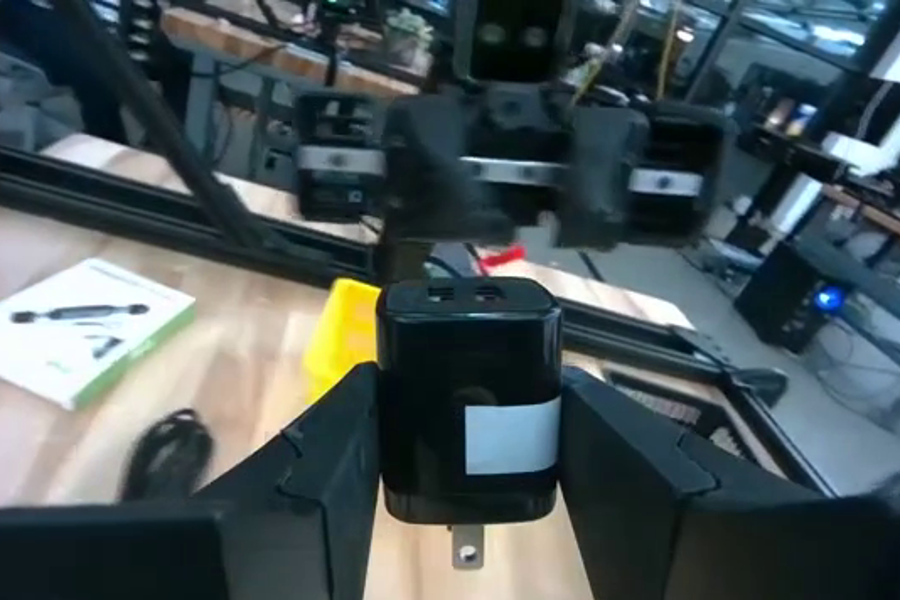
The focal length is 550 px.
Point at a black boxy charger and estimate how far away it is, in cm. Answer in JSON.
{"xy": [469, 329], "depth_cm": 9.0}
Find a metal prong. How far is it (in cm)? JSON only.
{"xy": [469, 555], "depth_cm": 10.9}
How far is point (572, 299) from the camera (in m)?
0.620
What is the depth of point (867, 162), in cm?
334.6
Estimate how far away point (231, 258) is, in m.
0.464
